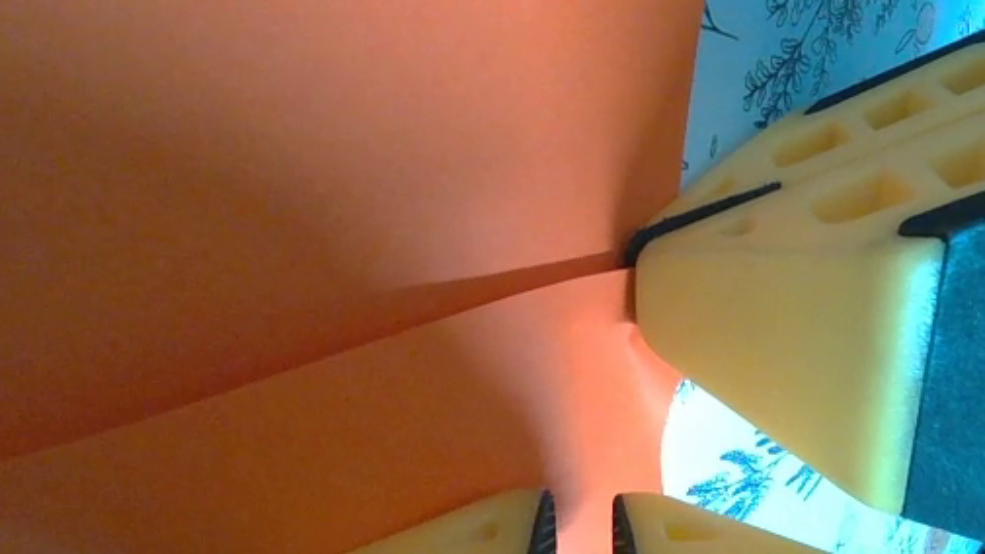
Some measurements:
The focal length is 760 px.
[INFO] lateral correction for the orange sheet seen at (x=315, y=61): left 1 inch
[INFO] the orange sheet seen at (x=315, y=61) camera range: 3 inches
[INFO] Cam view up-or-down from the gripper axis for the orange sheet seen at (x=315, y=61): up
